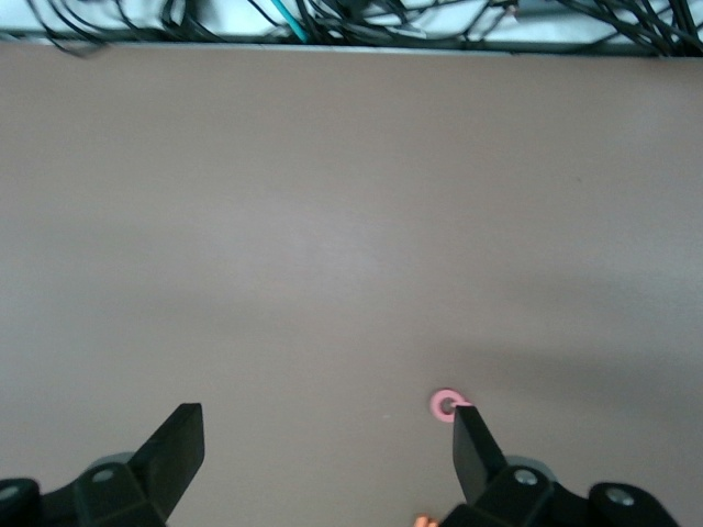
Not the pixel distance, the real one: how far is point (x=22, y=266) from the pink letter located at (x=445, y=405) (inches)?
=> Around 22.1 inches
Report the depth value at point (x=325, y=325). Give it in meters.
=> Around 0.465 meters
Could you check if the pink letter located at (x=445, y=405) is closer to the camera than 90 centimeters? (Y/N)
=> Y
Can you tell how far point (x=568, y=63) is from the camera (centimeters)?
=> Around 41.1 centimeters
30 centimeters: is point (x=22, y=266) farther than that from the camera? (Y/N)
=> Y
